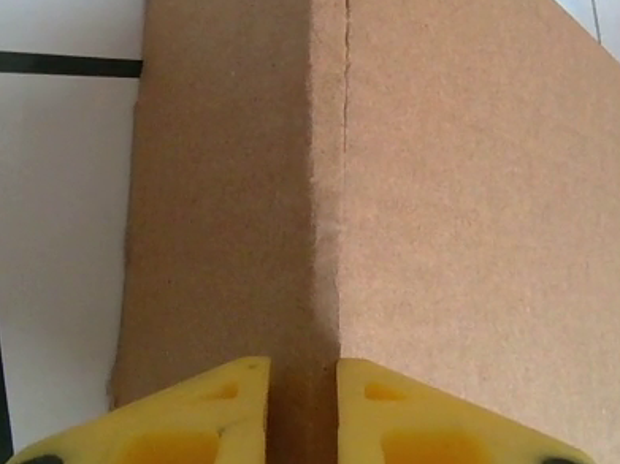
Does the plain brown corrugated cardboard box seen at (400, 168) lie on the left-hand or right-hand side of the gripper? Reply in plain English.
To center on the plain brown corrugated cardboard box, the arm must translate right.

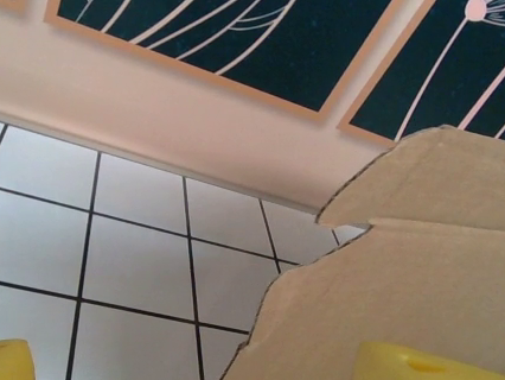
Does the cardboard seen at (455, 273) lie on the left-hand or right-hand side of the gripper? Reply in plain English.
To center on the cardboard seen at (455, 273), the arm must translate right.

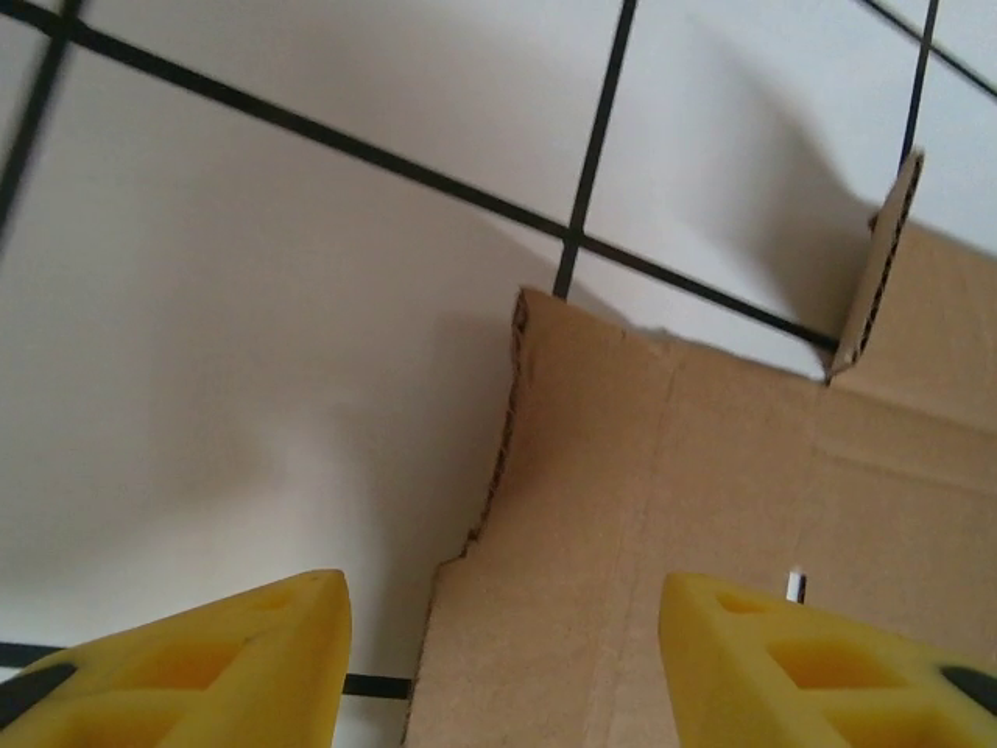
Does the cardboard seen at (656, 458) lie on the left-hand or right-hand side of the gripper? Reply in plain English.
To center on the cardboard, the arm must translate right.

